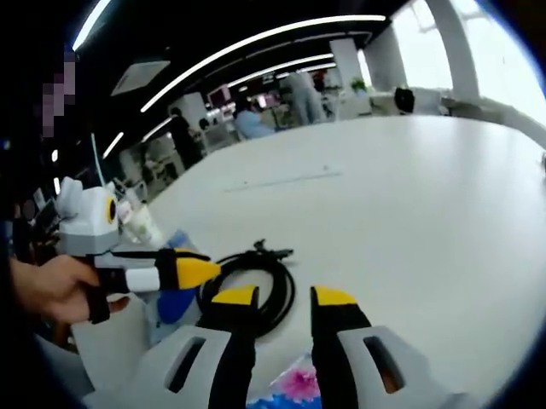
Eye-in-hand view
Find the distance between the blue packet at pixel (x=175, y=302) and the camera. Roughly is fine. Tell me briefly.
17 centimetres or so.
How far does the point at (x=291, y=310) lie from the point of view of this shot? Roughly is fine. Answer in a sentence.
It's about 15 centimetres away.
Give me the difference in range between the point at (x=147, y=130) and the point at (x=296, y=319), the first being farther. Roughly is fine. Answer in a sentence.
Depth difference is 372 centimetres.
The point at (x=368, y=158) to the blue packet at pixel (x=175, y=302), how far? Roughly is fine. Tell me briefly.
approx 45 centimetres
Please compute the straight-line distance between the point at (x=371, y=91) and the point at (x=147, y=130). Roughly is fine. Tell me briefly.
About 576 centimetres apart.
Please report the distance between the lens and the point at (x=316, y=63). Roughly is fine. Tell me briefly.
Maybe 398 centimetres.
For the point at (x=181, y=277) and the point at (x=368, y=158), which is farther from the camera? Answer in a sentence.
The point at (x=368, y=158) is further.
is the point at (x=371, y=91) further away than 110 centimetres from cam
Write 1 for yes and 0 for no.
1
